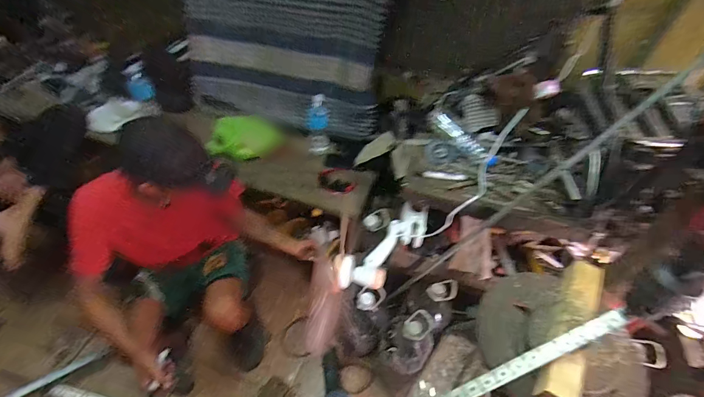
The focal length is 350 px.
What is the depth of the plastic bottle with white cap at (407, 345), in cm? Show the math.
Edge pixels: (425, 309), (400, 373)
Actual size ≈ 22.9 cm
Size in the image = √((425 - 400)² + (373 - 309)²) = 69 px
Depth = focal length × actual size / size in the image = 350 × 22.9 / 69 = 116.2 cm
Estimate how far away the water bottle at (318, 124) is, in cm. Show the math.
Edge pixels: (315, 94), (320, 154)
Actual size ≈ 24.3 cm
Size in the image = √((320 - 315)² + (154 - 94)²) = 60 px
Depth = focal length × actual size / size in the image = 350 × 24.3 / 60 = 141.8 cm
